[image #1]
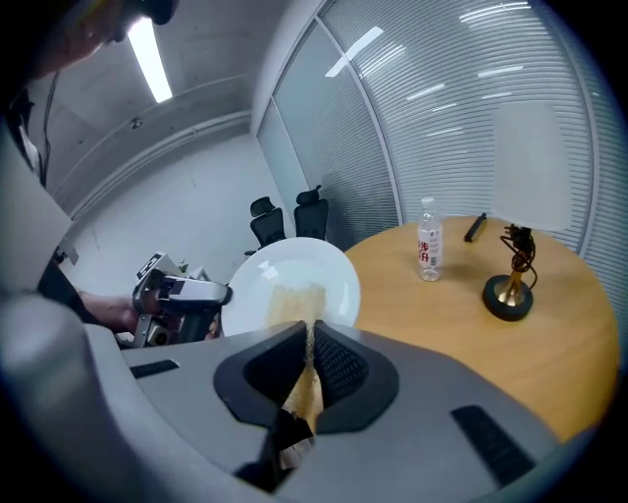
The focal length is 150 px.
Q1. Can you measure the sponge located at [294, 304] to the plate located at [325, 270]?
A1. around 5 centimetres

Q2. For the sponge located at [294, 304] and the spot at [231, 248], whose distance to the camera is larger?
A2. the spot at [231, 248]

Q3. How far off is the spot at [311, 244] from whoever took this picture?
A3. around 17 centimetres

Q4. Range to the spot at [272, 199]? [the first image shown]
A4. around 269 centimetres

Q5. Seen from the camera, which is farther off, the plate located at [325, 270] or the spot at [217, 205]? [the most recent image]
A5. the spot at [217, 205]

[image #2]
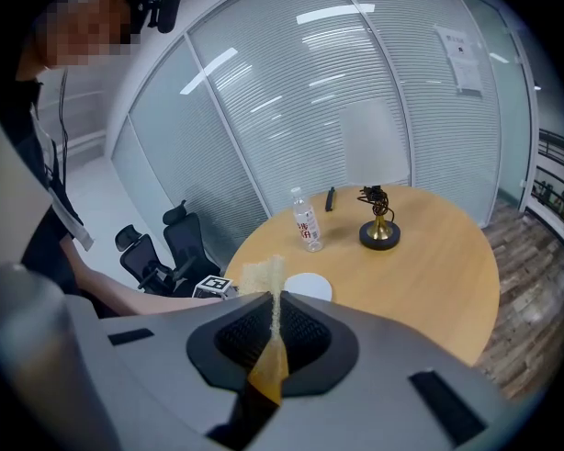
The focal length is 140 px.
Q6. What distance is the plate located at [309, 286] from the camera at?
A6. around 36 centimetres

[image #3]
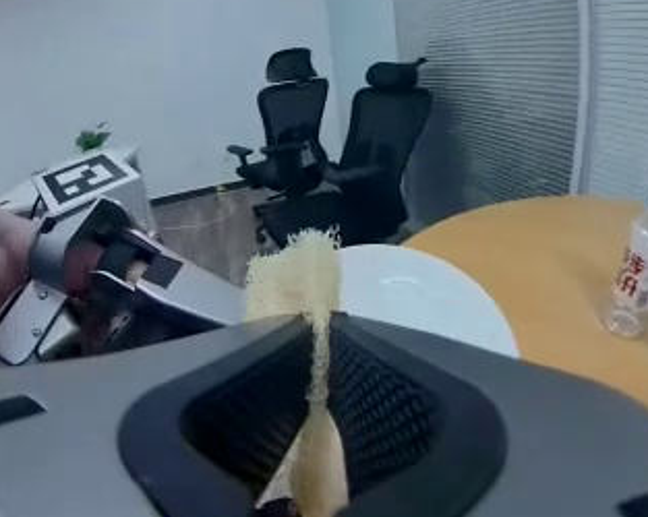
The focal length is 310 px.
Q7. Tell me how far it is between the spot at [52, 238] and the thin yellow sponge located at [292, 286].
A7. around 14 centimetres

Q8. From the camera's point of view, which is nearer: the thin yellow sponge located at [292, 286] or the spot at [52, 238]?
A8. the thin yellow sponge located at [292, 286]

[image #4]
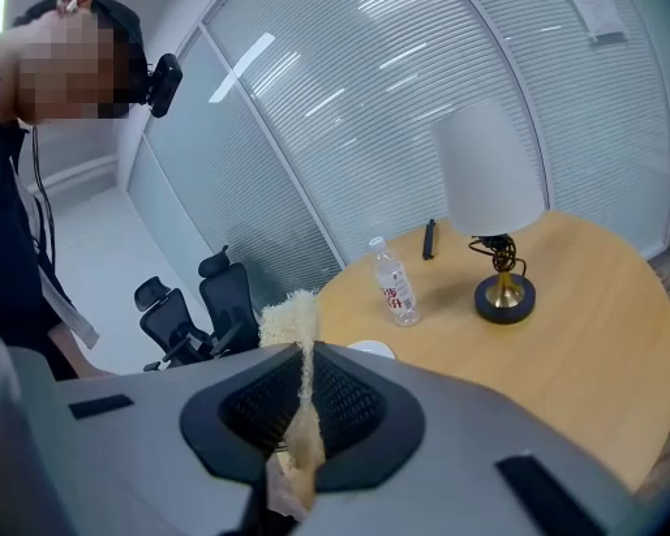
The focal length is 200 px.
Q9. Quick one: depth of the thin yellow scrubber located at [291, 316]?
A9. around 12 centimetres

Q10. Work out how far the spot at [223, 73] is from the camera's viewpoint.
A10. around 67 centimetres

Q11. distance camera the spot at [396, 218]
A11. around 90 centimetres

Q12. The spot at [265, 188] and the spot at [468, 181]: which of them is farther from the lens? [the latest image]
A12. the spot at [265, 188]

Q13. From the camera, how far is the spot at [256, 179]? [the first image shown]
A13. around 251 centimetres

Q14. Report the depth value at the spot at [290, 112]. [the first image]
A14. around 125 centimetres

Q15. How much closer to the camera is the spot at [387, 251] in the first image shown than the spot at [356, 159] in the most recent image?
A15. 21 centimetres

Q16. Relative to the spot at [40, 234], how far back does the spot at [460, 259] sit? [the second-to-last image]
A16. around 41 centimetres

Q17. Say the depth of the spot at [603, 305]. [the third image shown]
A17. around 40 centimetres

